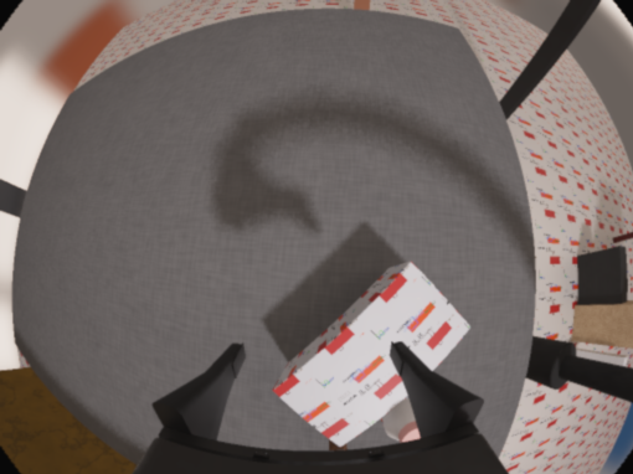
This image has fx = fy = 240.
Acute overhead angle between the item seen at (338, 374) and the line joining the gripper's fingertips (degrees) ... 43 degrees
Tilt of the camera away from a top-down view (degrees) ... 12 degrees
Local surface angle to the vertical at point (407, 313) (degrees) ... 90 degrees
